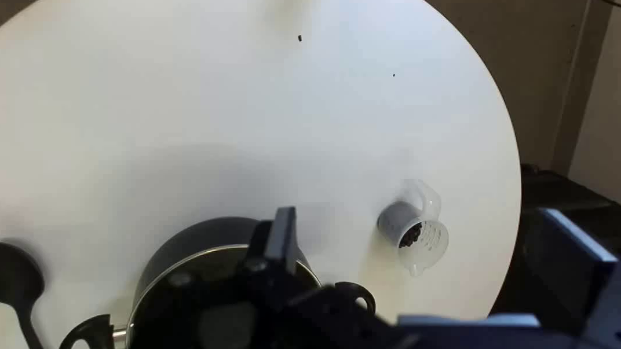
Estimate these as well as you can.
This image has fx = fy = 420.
The distance from the camera to pixel [279, 195] is 61 cm.
Seen from the camera, pixel [128, 227] lies at a depth of 57 cm.
Of pixel [251, 39] and pixel [581, 70], the lower depth value goes to pixel [251, 39].
Measured from the camera, pixel [354, 15] is 55 cm away.
